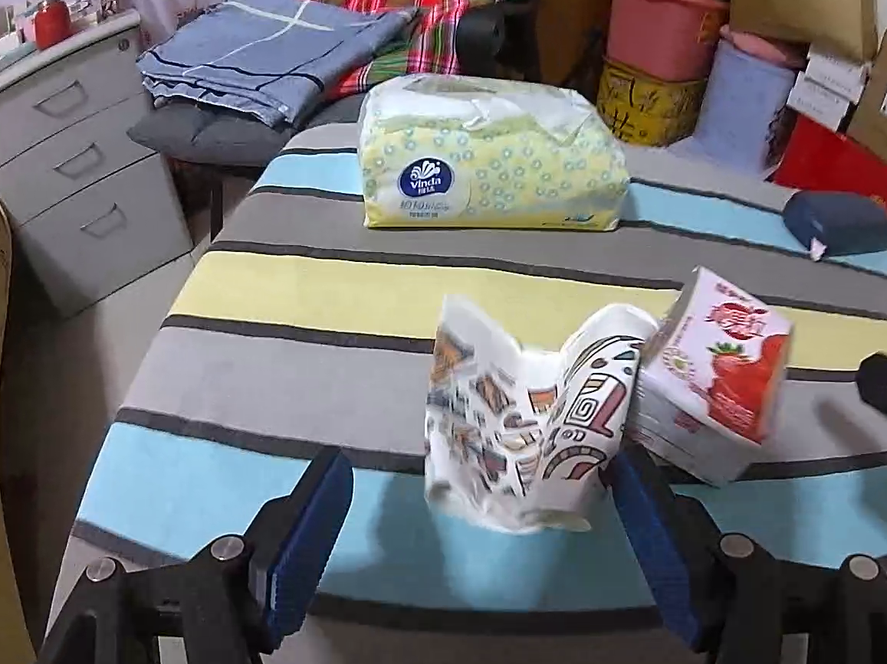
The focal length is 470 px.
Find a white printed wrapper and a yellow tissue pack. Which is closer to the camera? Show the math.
White printed wrapper: at (523, 429), depth: about 14.6 cm
Yellow tissue pack: at (451, 149), depth: about 20.1 cm
Comparison: 14.6 < 20.1
Answer: white printed wrapper
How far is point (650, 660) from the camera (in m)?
0.108
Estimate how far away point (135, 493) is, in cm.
12.3
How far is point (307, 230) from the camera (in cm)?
22.4
